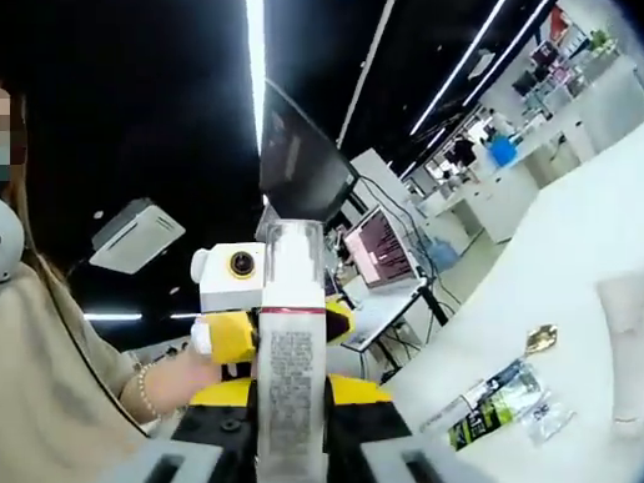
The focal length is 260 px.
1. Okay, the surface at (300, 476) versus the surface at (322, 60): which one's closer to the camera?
The surface at (300, 476)
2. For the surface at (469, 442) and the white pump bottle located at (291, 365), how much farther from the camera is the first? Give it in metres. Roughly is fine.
0.13m
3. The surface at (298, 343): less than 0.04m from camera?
No
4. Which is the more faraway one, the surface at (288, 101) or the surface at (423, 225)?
The surface at (423, 225)
